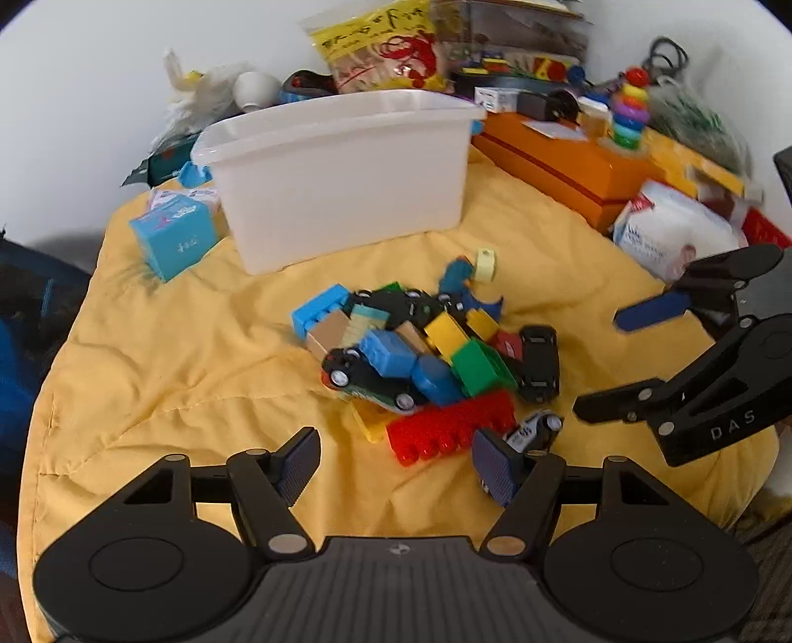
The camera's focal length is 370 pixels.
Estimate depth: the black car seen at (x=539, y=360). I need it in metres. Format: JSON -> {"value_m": 0.252}
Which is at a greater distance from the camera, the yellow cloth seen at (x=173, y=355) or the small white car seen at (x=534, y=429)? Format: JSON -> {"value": "yellow cloth"}
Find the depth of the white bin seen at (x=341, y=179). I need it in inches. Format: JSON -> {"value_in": 12.1}
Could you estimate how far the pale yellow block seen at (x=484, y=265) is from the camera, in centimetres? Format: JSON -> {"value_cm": 32.0}
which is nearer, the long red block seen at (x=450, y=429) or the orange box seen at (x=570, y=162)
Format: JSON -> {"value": "long red block"}
